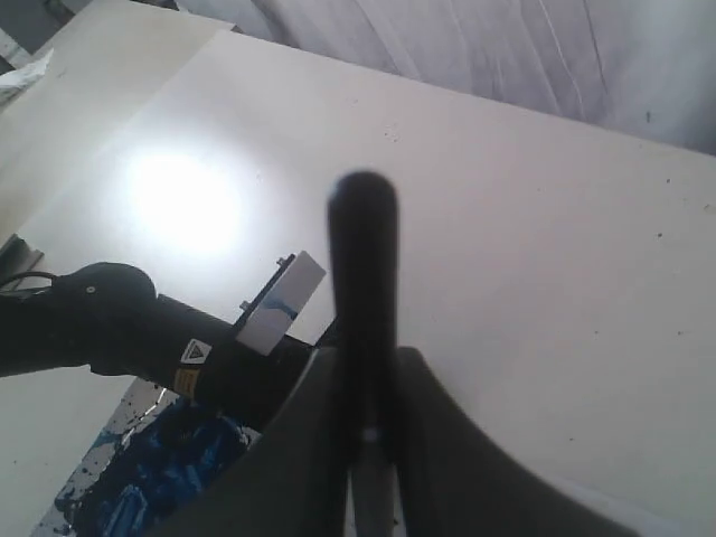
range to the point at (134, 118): 1.119m
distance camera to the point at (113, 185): 0.963m
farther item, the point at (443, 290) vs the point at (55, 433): the point at (55, 433)
